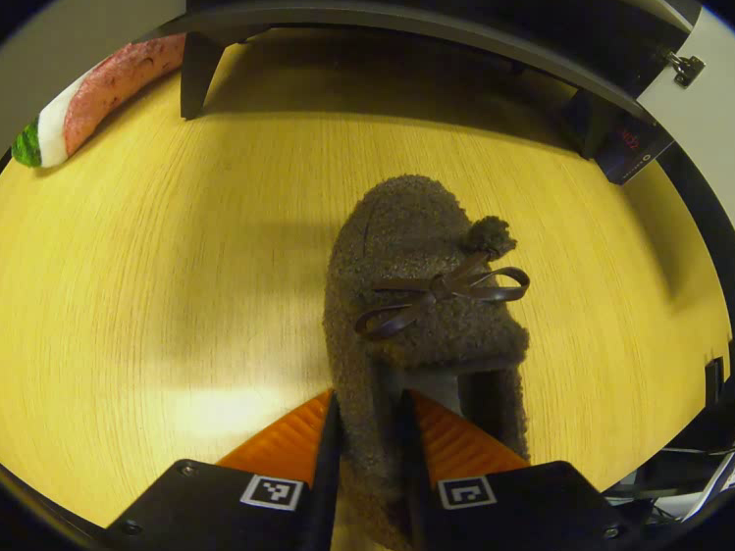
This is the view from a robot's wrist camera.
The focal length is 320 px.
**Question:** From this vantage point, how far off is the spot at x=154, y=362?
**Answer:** 0.141 meters or so.

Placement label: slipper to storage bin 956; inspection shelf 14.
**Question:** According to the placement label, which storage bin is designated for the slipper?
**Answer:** The slipper is designated for storage bin 956.

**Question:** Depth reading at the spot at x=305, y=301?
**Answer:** Maybe 0.172 meters.

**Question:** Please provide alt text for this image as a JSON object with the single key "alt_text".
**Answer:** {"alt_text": "A fuzzy brown slipper with a bow lies on a light wooden table between the orange-padded jaws of a gripper."}

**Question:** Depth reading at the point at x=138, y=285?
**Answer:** That's 0.157 meters.

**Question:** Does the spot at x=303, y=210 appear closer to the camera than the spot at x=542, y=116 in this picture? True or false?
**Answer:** true

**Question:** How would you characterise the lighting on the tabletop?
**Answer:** The tabletop is brightly lit, with a noticeable glare to the left of the slipper and shadows beneath the dark stand.

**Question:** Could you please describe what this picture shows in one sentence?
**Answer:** The picture shows a gripper with orange and black jaws positioned over a fuzzy brown slipper decorated with a bow, on a light wooden table with a dark raised stand behind it.

